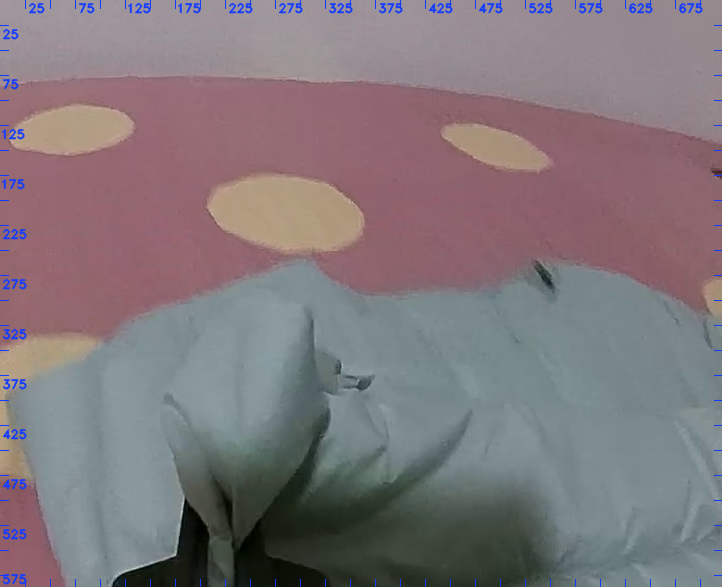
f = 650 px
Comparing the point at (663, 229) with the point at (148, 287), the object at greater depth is the point at (663, 229).
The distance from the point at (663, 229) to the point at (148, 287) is 48cm.
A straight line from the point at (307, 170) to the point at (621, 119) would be 56cm long.
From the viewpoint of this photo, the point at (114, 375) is 25cm away.
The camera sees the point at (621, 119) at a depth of 84cm.
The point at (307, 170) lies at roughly 51cm from the camera.
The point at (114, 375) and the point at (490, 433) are 15cm apart.
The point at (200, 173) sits 48cm from the camera.
